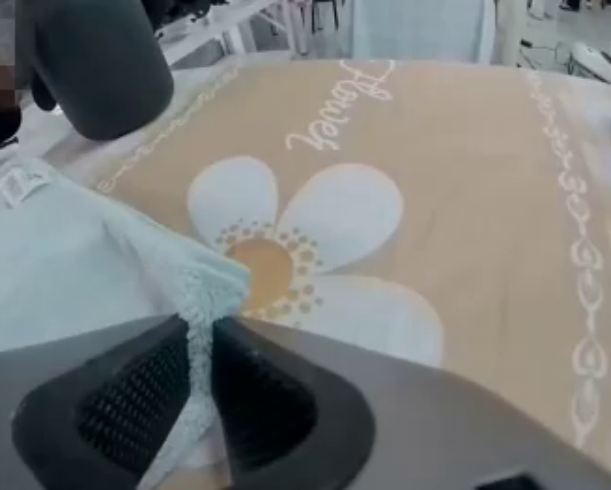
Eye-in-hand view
Determine the distance from the towel at (23, 262) to the spot at (62, 245). Measure in meters.
0.037 metres
depth from camera for the spot at (234, 86)
Measure in meters.
0.271 metres
Please give distance of the spot at (320, 290) from the spot at (443, 28). Measure in meters.
1.489 metres
